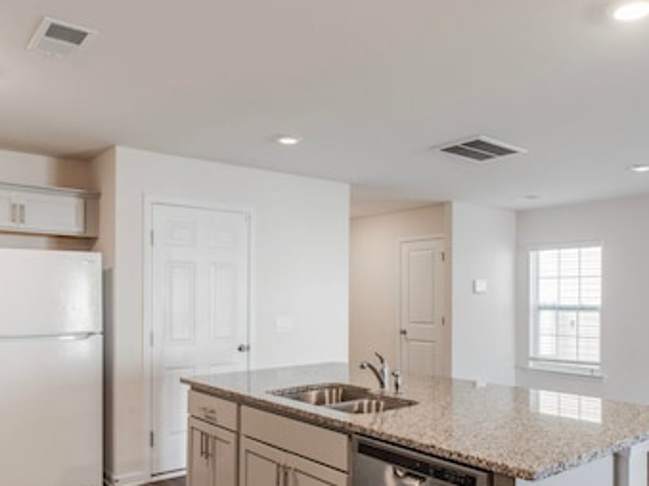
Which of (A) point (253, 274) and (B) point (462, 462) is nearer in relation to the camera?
(B) point (462, 462)

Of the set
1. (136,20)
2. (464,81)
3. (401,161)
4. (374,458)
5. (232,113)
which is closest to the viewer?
(374,458)

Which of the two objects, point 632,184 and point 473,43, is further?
point 632,184

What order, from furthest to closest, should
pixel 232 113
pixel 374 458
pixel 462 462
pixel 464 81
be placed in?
pixel 232 113
pixel 464 81
pixel 374 458
pixel 462 462

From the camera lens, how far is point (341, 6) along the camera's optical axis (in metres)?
2.29

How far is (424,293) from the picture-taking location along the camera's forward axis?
6.68 m

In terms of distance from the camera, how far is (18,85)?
314 cm

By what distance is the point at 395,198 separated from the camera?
6.26 meters

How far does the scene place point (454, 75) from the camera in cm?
291

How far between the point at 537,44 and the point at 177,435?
11.6 feet

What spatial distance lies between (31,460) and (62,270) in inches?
48.3

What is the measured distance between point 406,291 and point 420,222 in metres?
0.82

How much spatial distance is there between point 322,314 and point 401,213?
2.29m

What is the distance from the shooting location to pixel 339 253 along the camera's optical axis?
5467 millimetres

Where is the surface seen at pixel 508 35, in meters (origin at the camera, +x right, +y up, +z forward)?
(0.75, 0.83, 2.47)

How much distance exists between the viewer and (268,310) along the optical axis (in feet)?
16.2

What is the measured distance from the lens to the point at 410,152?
4.35m

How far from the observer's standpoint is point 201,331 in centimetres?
456

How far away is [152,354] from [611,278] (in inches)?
185

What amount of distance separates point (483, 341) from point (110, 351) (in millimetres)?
4124

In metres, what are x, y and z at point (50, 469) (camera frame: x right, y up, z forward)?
(-1.78, -1.48, 3.79)

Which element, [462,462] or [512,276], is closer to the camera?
[462,462]

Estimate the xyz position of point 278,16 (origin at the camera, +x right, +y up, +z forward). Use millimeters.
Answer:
(-171, 857, 2380)
